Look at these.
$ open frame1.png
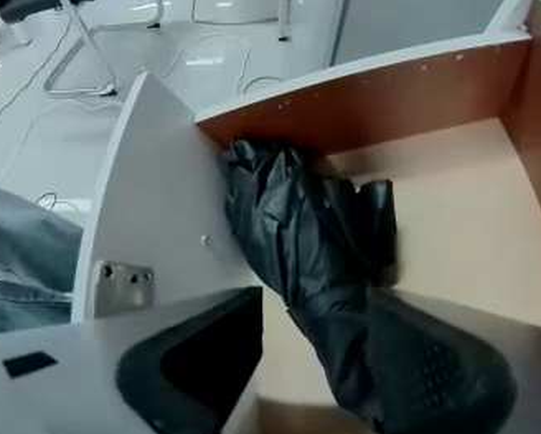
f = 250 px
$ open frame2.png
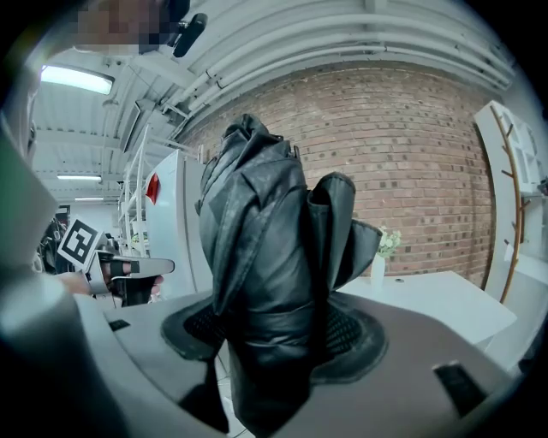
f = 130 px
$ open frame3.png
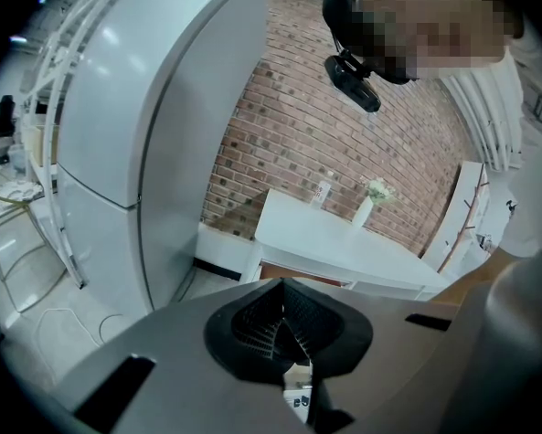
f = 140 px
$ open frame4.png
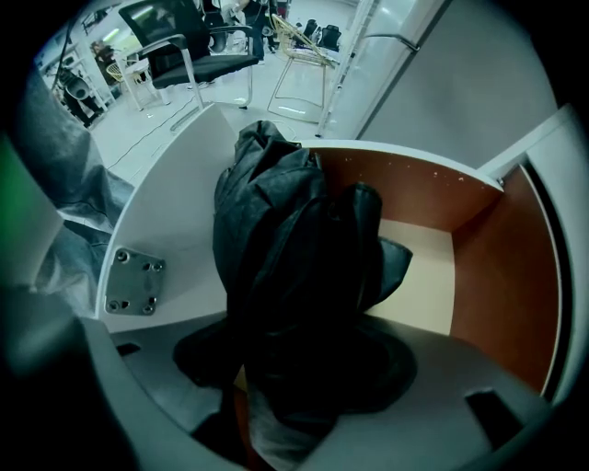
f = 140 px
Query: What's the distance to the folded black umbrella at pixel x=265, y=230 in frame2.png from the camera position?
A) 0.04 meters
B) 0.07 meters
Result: B) 0.07 meters
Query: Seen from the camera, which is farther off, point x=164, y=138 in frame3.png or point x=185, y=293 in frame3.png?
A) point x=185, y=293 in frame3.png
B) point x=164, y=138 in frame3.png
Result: A) point x=185, y=293 in frame3.png
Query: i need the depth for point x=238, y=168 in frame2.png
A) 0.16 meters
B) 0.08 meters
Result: B) 0.08 meters
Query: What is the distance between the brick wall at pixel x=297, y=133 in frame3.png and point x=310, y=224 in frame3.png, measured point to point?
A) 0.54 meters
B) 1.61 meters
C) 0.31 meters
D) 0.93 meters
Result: A) 0.54 meters
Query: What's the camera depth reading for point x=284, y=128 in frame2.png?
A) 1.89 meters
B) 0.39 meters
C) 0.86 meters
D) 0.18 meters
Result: C) 0.86 meters
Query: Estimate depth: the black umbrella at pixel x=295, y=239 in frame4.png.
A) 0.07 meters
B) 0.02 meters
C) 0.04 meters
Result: A) 0.07 meters
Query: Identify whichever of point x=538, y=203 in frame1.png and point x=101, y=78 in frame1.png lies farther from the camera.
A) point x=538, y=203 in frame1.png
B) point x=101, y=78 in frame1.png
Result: B) point x=101, y=78 in frame1.png
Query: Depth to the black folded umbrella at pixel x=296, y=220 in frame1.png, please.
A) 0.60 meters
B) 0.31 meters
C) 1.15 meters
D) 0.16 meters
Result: D) 0.16 meters
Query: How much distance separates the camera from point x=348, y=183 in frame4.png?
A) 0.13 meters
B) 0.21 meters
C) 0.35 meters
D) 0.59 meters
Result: A) 0.13 meters
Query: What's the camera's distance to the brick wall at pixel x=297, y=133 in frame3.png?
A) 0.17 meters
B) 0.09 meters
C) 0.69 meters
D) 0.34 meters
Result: C) 0.69 meters
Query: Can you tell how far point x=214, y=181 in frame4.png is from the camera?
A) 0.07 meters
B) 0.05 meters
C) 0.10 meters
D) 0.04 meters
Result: C) 0.10 meters
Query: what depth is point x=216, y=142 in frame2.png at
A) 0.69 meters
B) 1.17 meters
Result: B) 1.17 meters
